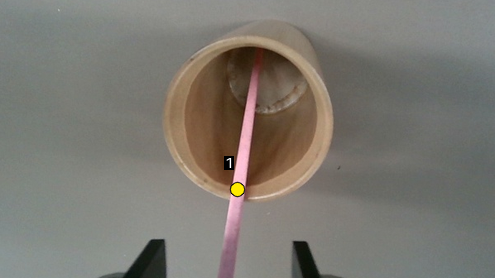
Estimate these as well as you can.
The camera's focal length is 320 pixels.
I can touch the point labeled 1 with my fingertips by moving 0.4 cm right, 3.6 cm up and 0.4 cm back.
